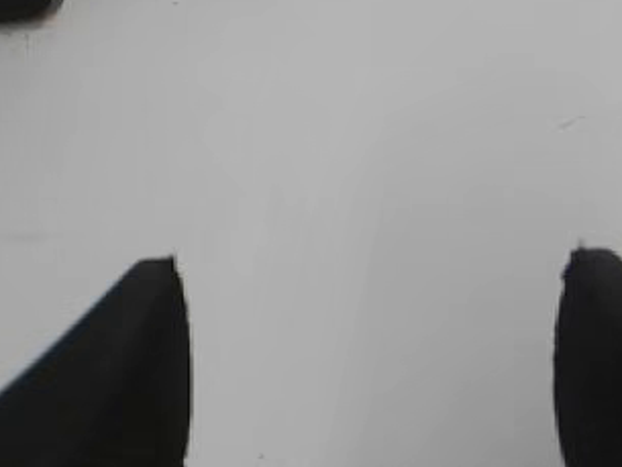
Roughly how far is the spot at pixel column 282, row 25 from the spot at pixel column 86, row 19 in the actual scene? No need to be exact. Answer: Around 0.08 m
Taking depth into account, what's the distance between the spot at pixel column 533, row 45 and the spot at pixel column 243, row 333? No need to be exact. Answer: Around 0.16 m
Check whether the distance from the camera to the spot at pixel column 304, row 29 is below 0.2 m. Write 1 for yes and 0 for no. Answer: 0
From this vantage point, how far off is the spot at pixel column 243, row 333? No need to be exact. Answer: Around 0.37 m
